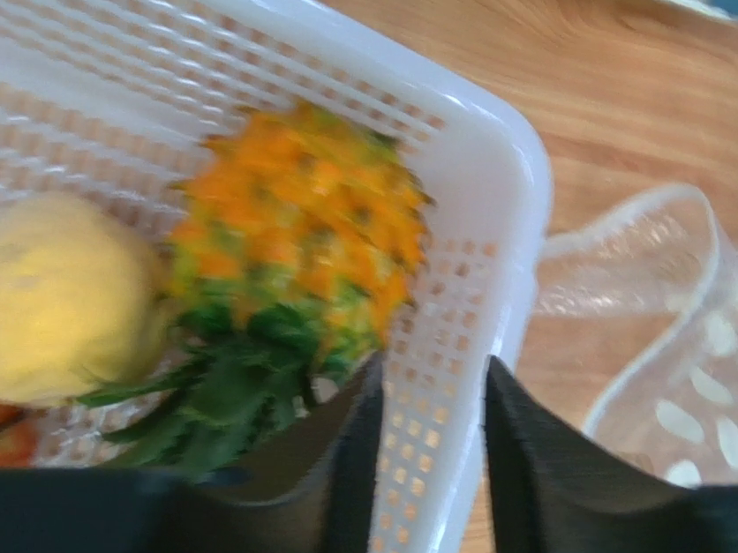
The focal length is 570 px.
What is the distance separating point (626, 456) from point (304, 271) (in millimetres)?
284

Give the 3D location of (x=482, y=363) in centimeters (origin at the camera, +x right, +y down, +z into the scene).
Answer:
(4.7, 3.6, 23.2)

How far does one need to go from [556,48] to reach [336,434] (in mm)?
328

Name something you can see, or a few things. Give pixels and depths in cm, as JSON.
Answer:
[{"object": "yellow fruit", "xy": [43, 296], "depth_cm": 19.8}]

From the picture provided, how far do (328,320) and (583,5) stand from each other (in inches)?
11.09

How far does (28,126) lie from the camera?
274 mm

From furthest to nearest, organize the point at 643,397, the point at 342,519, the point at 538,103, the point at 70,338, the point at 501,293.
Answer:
the point at 643,397
the point at 538,103
the point at 501,293
the point at 70,338
the point at 342,519

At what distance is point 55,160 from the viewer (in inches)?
10.89

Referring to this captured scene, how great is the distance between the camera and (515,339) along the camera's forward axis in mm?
229

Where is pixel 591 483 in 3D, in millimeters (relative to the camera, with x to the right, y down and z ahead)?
(28, 26, 68)

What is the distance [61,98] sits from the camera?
0.28 m

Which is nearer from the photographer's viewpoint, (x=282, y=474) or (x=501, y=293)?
(x=282, y=474)

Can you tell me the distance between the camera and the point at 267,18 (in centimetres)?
20.7

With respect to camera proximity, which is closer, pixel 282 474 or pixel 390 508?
pixel 282 474

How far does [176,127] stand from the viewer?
289mm

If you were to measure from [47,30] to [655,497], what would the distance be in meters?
0.29

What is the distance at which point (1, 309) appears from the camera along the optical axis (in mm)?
194

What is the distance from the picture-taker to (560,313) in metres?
0.35
